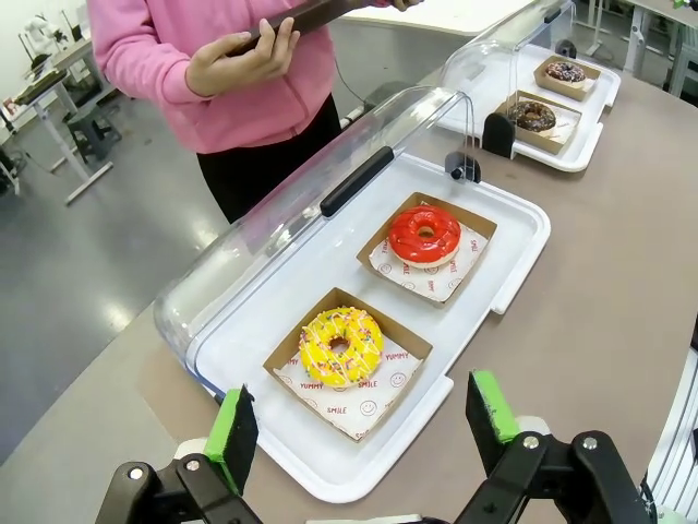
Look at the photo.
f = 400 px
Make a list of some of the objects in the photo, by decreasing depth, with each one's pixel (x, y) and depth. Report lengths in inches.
- brown cardboard tray: [541, 79]; 27.7 in
- chocolate donut: [562, 71]; 27.3 in
- chocolate donut: [528, 115]; 24.9 in
- brown cardboard tray: [553, 145]; 22.9 in
- white plastic tray: [485, 91]; 22.0 in
- clear plastic cover: [490, 69]; 21.2 in
- red glazed donut: [422, 236]; 20.7 in
- white plastic tray: [231, 350]; 18.9 in
- brown cardboard tray: [411, 343]; 16.8 in
- yellow frosted donut: [362, 335]; 16.7 in
- clear plastic cover: [278, 224]; 13.4 in

